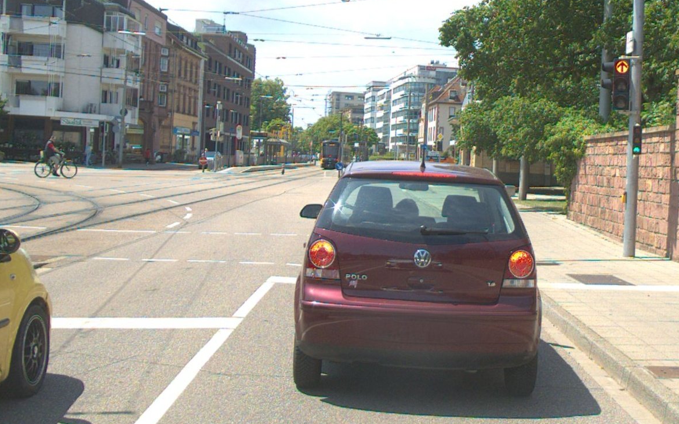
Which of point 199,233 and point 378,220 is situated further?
point 199,233

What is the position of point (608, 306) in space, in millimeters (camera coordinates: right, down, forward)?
(2731, 923, 9390)

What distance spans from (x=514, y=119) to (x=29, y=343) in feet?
122

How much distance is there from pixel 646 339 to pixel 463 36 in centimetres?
2146

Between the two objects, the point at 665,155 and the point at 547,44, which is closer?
the point at 665,155

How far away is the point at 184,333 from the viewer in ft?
26.1

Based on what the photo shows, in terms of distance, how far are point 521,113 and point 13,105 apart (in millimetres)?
44420

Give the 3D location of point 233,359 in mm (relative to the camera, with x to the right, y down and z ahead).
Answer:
(-772, 1035, 7051)

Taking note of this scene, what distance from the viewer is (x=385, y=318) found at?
225 inches

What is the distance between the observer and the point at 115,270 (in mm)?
12303

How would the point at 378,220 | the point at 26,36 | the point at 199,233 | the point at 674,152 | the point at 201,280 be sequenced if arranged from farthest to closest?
the point at 26,36 > the point at 199,233 > the point at 674,152 > the point at 201,280 > the point at 378,220

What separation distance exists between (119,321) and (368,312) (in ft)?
11.7

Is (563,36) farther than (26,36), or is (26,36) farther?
(26,36)

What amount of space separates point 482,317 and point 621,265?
884 centimetres

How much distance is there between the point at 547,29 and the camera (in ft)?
89.1

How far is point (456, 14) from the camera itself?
94.2ft

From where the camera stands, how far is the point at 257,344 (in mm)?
7491

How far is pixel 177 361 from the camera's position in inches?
273

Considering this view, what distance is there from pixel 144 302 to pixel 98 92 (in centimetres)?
7017

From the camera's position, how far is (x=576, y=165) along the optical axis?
74.6 ft

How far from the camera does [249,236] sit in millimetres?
17448

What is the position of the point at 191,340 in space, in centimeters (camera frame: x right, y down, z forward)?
(-118, 98, 768)

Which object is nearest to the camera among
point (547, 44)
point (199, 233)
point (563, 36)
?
point (199, 233)
